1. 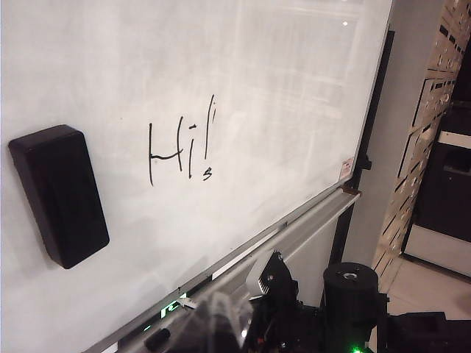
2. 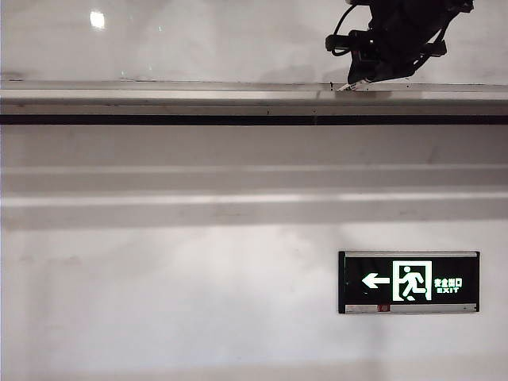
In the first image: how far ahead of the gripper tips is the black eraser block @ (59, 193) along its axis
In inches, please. approximately 6.7in
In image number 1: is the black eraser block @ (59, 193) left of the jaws yes
